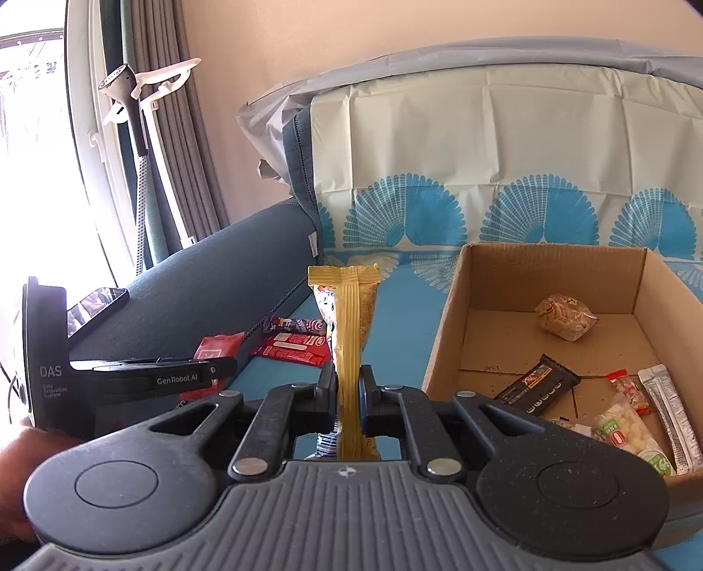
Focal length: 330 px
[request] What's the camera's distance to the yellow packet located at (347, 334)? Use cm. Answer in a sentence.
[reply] The yellow packet located at (347, 334) sits about 11.9 centimetres away.
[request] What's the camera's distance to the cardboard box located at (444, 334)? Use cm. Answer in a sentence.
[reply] The cardboard box located at (444, 334) sits about 26.8 centimetres away.
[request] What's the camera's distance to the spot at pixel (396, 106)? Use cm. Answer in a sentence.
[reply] The spot at pixel (396, 106) sits about 61.5 centimetres away.
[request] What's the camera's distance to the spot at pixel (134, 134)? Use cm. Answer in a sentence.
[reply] The spot at pixel (134, 134) sits about 64.4 centimetres away.
